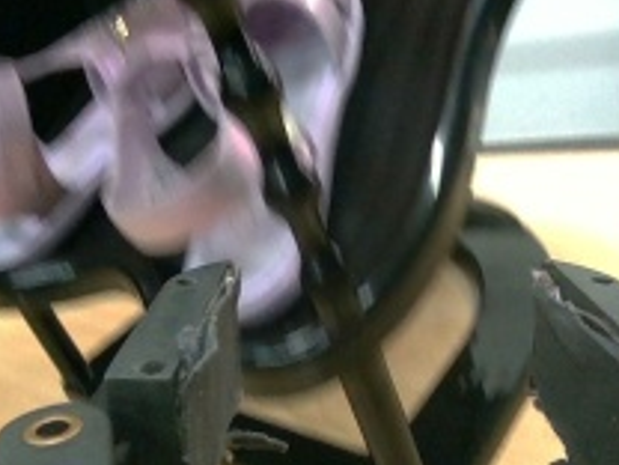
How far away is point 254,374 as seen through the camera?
0.653 feet

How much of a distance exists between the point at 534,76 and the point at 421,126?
1592mm

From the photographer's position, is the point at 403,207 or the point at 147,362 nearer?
the point at 147,362

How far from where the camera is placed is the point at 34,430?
0.067 meters

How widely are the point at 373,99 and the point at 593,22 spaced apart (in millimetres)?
1506

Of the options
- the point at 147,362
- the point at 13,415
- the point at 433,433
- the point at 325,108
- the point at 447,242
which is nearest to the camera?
the point at 147,362

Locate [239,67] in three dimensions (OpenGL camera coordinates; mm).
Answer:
(-16, 39, -158)

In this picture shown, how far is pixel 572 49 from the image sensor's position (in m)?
1.586

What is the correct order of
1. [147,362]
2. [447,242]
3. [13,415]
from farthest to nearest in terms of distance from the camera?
[13,415] > [447,242] > [147,362]

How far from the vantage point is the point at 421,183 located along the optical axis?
0.204 m

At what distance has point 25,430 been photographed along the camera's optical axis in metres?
0.068

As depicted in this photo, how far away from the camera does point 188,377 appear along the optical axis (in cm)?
7.4

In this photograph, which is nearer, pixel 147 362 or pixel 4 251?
pixel 147 362

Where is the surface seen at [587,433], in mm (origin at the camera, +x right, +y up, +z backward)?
(37, -27, -83)

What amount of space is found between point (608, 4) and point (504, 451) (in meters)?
1.507

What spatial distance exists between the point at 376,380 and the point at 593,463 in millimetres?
123

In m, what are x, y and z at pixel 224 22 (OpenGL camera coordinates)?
(-0.019, 0.048, -0.153)

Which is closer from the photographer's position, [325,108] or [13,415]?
[325,108]

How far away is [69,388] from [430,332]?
222mm

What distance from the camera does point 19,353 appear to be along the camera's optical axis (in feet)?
1.589

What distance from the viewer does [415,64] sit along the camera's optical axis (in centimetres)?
24.3

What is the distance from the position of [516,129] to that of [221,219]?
1710 millimetres

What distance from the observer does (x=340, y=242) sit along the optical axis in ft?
0.677
